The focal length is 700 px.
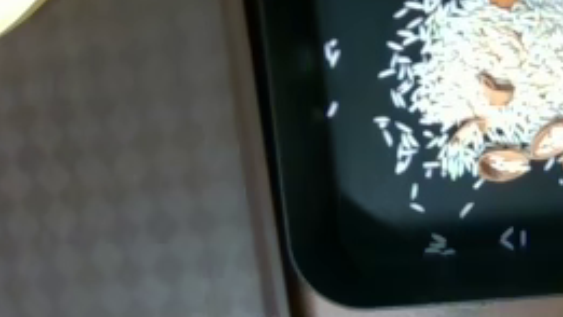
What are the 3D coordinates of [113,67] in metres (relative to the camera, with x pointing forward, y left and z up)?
(0.303, 0.066, 0.036)

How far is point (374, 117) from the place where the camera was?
27.3 cm

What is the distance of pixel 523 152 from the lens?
25.6 cm

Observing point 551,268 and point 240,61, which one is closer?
point 551,268

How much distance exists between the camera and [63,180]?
0.312 metres

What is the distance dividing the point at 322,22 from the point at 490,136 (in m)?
0.079

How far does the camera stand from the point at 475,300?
0.786ft

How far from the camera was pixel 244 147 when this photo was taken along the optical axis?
0.288 m

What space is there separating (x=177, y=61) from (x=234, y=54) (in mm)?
24

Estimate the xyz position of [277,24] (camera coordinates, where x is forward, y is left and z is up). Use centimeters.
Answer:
(27.0, 0.0, 5.0)

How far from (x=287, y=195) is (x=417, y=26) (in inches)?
3.19

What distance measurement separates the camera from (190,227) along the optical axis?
11.66 inches

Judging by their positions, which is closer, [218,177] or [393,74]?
[393,74]

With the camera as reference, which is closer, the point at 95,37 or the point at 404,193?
the point at 404,193

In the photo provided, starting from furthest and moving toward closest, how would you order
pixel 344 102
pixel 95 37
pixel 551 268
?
pixel 95 37
pixel 344 102
pixel 551 268

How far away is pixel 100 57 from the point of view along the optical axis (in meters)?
0.304

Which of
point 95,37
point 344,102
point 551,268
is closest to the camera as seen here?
point 551,268

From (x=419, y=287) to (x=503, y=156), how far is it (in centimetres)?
5.9

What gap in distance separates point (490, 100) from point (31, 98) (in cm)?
18.9

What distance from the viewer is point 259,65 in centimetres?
28.2

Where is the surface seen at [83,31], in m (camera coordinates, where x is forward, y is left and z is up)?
(0.306, 0.078, 0.051)

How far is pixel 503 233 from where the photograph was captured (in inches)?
10.24
